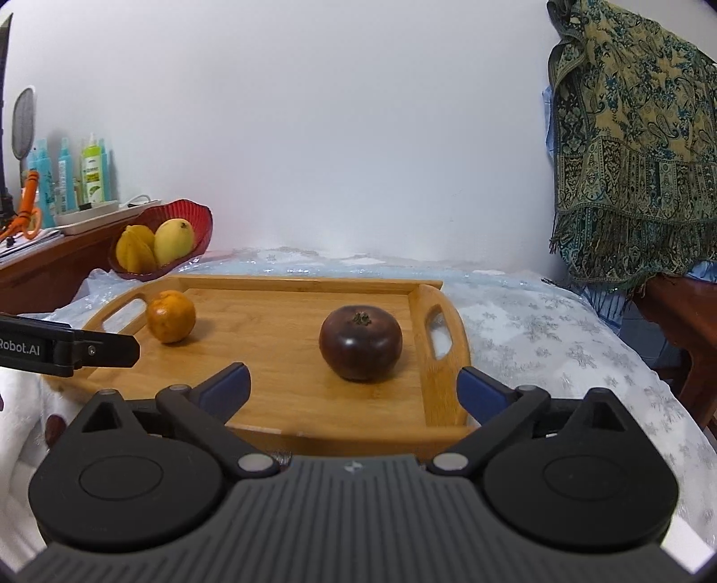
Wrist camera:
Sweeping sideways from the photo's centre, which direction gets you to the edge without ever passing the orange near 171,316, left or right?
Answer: Right.
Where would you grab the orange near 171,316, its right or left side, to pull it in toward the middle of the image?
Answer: Right.
